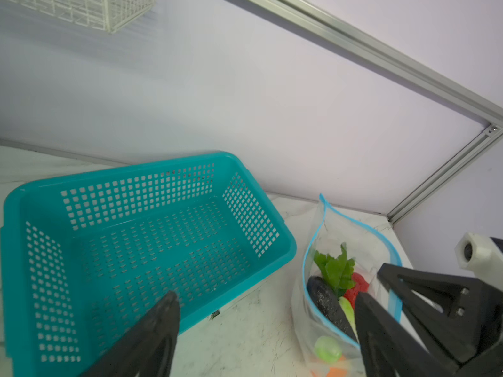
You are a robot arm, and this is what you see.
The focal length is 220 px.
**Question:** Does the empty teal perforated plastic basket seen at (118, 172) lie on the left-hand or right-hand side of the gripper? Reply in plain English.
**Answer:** Easy: left.

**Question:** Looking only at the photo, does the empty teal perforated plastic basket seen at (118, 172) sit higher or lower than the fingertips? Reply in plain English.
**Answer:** In the photo, the empty teal perforated plastic basket seen at (118, 172) appears higher than the fingertips.

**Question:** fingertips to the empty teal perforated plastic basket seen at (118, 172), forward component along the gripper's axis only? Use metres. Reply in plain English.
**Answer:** Roughly 0.264 m.

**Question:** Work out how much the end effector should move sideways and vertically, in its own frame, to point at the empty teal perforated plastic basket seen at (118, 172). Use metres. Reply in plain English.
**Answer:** It's 0.244 m left and 0.057 m down in the gripper's frame.

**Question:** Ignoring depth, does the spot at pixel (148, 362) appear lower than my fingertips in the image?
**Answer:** Yes.

